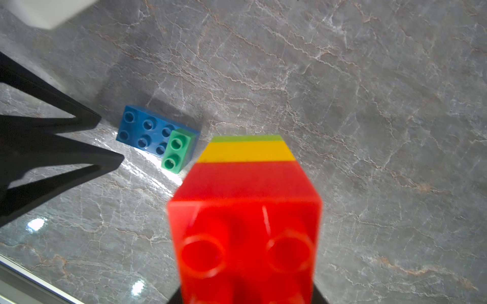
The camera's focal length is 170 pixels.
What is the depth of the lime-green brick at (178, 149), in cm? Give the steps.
Real size ≈ 3.4 cm
Edge pixels: (171, 171), (185, 130)
Size in the image = √((185 − 171)² + (171 − 130)²) = 43 px
Depth = focal length × real size / size in the image = 170 × 3.4 / 43 = 13.4 cm
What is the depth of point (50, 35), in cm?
15.0
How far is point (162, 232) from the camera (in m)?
0.189
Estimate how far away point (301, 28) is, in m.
0.166
